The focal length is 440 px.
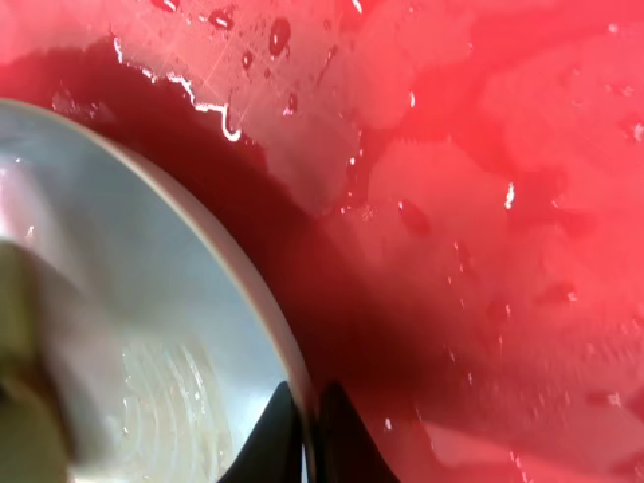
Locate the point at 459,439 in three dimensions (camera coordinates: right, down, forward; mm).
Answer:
(29, 41, 92)

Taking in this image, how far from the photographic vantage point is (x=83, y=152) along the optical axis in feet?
0.351

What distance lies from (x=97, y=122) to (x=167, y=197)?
0.114ft

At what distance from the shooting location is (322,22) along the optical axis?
84mm

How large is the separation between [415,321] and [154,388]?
0.072 meters

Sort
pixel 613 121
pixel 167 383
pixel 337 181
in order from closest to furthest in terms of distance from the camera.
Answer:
1. pixel 613 121
2. pixel 337 181
3. pixel 167 383

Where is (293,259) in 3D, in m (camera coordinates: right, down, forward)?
(-0.007, 0.004, 0.098)

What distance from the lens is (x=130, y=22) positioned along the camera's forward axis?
0.102 meters

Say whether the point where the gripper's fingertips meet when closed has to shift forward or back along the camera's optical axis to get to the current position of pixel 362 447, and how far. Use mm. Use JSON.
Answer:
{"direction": "back", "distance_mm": 30}

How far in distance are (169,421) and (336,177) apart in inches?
3.14

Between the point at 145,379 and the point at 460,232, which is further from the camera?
the point at 145,379

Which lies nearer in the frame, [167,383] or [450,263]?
[450,263]

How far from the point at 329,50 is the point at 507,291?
0.057m

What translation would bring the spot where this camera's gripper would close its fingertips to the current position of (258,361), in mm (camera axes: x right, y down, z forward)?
(-12, -7, 4)

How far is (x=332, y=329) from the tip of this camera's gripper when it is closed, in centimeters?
1.6

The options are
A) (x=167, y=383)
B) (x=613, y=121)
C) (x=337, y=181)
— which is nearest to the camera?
(x=613, y=121)

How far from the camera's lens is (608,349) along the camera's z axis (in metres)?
0.077

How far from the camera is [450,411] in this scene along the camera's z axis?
0.091m

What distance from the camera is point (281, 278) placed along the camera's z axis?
10.1 cm

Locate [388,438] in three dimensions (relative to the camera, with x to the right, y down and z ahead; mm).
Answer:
(15, 44, 98)

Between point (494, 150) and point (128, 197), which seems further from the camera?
point (128, 197)

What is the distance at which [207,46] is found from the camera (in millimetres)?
95

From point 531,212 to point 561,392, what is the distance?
34 millimetres

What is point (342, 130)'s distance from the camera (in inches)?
3.43

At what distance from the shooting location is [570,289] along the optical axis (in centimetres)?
7.7

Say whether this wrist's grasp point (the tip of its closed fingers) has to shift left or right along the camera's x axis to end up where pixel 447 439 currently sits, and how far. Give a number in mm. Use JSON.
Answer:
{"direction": "right", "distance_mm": 29}

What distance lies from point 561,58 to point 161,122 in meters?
0.085
